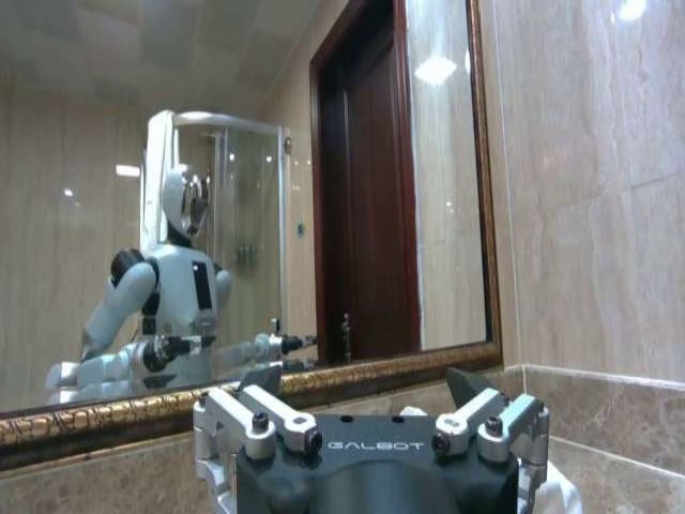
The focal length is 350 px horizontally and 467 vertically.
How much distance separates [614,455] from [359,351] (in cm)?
105.7

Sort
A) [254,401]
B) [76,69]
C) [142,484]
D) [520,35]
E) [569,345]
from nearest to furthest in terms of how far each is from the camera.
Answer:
[254,401] < [142,484] < [569,345] < [520,35] < [76,69]

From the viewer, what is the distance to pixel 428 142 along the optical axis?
3.903ft

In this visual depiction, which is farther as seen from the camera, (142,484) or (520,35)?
(520,35)

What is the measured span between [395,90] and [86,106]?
2.289 metres

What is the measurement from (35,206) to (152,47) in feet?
3.473

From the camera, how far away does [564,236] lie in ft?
2.654

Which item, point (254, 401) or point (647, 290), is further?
point (647, 290)

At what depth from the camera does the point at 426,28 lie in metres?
1.211

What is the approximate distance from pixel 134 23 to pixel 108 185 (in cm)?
84.8

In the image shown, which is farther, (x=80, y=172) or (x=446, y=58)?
(x=80, y=172)

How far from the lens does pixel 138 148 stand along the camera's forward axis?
8.101ft

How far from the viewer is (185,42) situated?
7.465 feet

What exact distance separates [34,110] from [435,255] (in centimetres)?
272.7

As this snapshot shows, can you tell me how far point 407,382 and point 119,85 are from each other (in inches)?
106.57

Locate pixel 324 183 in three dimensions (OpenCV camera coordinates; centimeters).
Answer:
(-11.8, -29.4, 184.3)

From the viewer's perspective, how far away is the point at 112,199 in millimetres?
2452

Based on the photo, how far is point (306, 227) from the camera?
1.959 m

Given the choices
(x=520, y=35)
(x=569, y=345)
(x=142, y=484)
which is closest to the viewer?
(x=142, y=484)

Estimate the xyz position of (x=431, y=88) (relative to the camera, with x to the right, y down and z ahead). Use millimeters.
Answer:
(286, -431, 1188)

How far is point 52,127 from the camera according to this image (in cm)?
234.9

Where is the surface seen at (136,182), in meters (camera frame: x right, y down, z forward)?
(-1.538, -0.413, 2.549)

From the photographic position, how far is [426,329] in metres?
1.158
